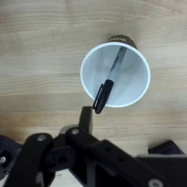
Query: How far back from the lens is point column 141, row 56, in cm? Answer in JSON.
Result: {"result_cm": 22}
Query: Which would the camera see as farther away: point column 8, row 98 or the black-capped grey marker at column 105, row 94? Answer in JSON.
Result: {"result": "point column 8, row 98"}
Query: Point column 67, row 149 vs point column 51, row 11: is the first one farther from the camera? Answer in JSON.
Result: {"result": false}
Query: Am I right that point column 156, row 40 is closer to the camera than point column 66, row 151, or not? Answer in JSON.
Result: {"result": false}
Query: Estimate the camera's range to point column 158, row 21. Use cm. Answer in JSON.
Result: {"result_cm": 30}
